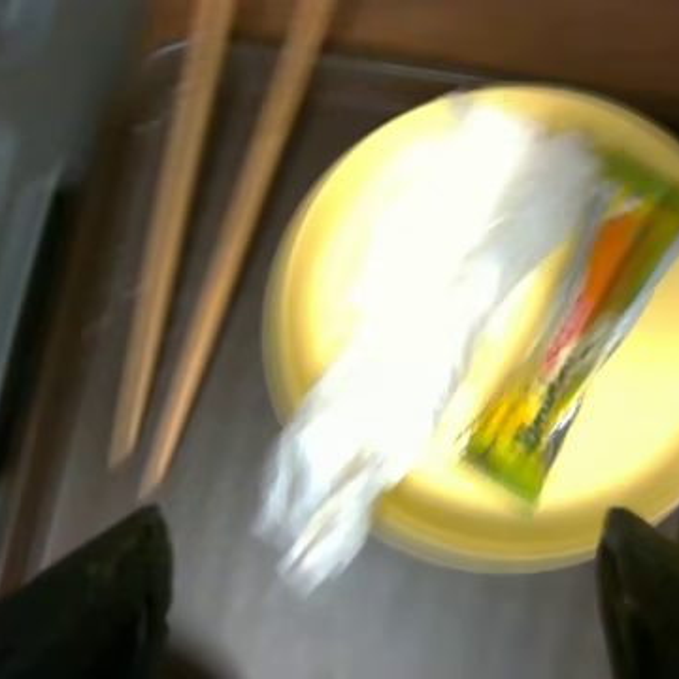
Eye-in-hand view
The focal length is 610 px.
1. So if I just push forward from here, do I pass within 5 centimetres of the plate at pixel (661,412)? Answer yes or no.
no
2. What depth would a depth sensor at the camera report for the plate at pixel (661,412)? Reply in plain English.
24.2 centimetres.
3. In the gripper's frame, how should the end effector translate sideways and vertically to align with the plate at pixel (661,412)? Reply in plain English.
You'd move 11.2 centimetres right and 5.7 centimetres down.
